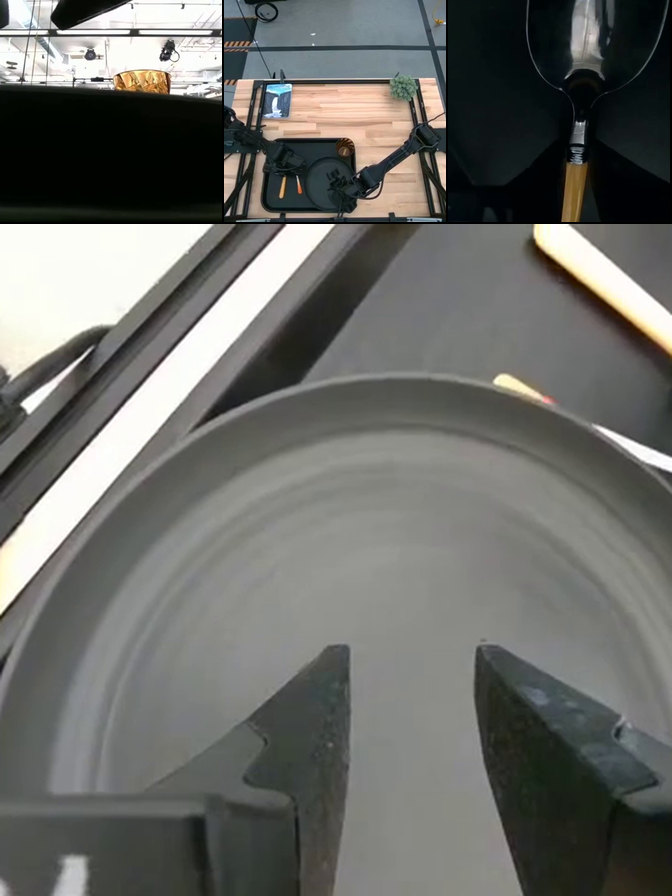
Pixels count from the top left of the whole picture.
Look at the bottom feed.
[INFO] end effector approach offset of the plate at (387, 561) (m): 0.102
